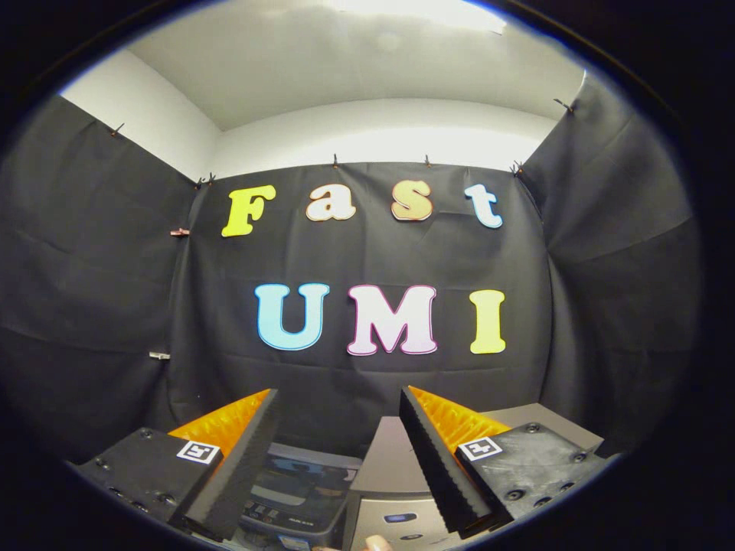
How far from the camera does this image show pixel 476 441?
0.071m

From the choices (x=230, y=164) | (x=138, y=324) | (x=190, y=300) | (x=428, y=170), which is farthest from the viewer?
(x=230, y=164)

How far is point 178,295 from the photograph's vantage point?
3.198ft

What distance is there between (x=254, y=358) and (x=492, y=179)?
1.539 metres

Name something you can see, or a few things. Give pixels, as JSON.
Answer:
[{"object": "washing machine", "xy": [305, 490]}]

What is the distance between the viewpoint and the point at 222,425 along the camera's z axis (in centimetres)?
8.4

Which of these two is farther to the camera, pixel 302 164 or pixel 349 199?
pixel 302 164

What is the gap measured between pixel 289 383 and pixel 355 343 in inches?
12.96

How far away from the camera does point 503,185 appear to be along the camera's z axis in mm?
1127

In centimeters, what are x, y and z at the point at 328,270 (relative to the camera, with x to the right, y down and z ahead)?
(-16.2, -2.5, 104.5)

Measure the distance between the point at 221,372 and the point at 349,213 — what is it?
1.021 meters

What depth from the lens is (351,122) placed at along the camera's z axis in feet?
5.417

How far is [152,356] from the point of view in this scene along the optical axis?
777mm

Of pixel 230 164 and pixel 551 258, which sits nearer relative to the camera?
pixel 551 258

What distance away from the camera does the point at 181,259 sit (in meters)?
1.046

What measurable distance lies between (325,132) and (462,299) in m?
1.680

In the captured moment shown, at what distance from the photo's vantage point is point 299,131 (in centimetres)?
168.4

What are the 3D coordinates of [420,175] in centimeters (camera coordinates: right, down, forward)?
(28.8, -59.9, 120.1)
